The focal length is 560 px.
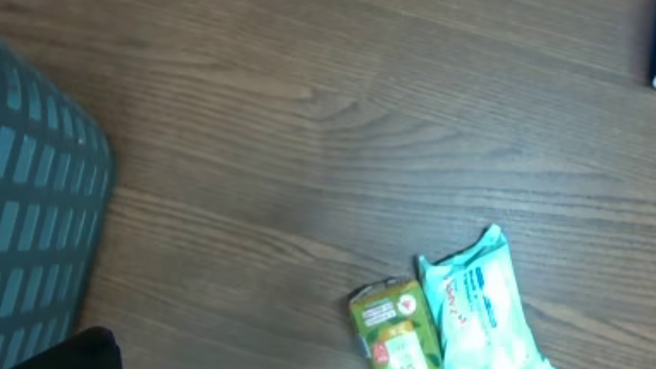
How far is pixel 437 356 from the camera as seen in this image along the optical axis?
1.372ft

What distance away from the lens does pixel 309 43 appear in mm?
486

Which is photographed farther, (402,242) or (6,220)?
(402,242)

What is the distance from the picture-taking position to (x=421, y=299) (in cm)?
42.6

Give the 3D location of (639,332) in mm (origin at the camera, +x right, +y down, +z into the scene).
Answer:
(262, 125, 441)

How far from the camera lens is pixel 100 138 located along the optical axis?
427 millimetres

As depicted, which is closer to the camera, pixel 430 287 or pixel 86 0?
pixel 430 287

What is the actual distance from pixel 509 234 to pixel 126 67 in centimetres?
35.2

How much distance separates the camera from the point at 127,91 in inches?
19.30

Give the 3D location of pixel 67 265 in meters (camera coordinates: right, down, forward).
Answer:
(-0.175, 0.054, 0.408)

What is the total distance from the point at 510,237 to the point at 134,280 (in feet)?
1.01

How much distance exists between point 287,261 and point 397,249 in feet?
0.30

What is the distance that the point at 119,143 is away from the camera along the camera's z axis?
485 mm

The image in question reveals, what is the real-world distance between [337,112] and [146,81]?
0.531ft

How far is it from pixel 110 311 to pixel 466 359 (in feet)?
0.92

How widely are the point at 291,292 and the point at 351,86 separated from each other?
7.05 inches

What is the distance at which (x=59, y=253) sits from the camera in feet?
1.28

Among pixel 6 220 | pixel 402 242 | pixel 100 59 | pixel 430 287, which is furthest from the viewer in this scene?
pixel 100 59

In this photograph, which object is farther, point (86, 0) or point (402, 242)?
point (86, 0)

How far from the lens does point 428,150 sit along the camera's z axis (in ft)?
1.54

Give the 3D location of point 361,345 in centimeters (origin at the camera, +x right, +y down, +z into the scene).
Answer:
(2.8, 13.0, 45.5)

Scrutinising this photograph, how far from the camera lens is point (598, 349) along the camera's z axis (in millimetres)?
442

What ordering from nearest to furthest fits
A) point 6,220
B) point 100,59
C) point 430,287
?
point 6,220, point 430,287, point 100,59
